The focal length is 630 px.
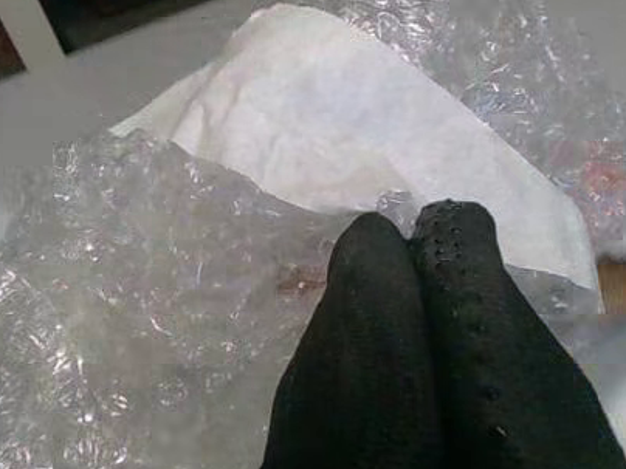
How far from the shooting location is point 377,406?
0.197 feet

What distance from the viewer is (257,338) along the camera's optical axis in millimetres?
112

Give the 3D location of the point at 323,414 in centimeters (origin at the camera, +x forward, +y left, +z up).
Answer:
(6.2, -0.1, -1.7)

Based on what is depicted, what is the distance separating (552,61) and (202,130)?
0.076 m

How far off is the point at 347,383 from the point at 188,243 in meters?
0.060

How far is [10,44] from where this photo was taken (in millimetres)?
963

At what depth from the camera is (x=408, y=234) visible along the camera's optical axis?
0.348 ft

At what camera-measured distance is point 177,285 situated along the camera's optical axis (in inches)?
4.52

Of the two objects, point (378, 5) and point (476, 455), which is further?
point (378, 5)

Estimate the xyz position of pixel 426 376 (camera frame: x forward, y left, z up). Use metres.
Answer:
(0.064, -0.011, -0.014)

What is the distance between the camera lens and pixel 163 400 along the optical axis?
0.114 meters

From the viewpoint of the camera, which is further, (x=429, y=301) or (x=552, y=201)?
(x=552, y=201)

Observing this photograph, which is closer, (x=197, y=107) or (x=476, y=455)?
(x=476, y=455)

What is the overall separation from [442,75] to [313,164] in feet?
0.126

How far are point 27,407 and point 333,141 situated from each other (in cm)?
7.2

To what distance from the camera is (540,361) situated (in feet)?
0.207

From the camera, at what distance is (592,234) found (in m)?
0.121

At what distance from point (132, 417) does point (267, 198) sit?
0.149ft

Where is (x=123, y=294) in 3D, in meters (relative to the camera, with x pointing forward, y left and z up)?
(0.116, 0.034, -0.011)

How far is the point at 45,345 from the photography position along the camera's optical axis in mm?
117

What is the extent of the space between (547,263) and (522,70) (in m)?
0.048
